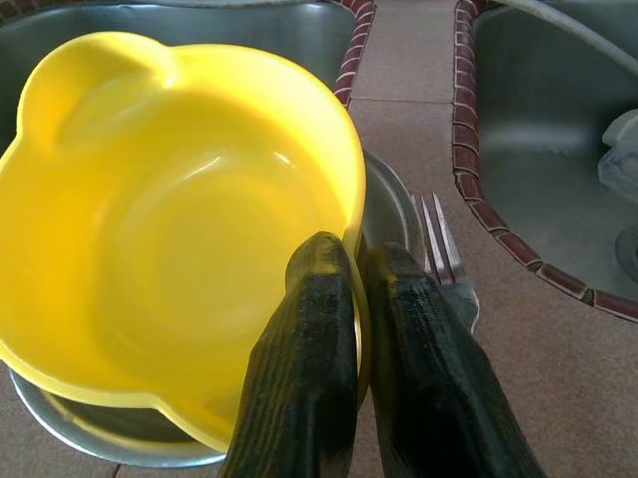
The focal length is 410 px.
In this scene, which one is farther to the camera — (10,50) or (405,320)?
(10,50)

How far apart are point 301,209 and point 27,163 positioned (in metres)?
0.093

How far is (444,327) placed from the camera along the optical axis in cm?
6.4

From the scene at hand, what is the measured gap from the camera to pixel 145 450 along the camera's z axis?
0.106m

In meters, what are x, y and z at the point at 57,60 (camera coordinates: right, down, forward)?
(-0.091, -0.061, 0.139)

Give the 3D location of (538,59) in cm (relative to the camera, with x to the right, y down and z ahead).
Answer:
(20.5, -16.4, 37.2)

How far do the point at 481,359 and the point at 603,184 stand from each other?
17.22 inches

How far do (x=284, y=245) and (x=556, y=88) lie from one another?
14.98 inches

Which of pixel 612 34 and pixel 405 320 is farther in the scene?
pixel 612 34

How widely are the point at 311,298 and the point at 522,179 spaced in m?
0.420

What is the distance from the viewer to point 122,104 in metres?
0.153

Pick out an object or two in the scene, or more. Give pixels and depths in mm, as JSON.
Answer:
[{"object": "fork", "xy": [443, 259], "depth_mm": 166}, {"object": "shallow metal plate", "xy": [394, 204], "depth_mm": 155}]

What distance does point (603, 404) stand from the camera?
127 mm

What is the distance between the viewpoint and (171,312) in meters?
0.141

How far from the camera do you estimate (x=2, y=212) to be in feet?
0.409

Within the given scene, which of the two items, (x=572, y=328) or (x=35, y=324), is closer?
(x=35, y=324)

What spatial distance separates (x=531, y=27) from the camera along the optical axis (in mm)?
348

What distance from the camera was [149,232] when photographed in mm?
157
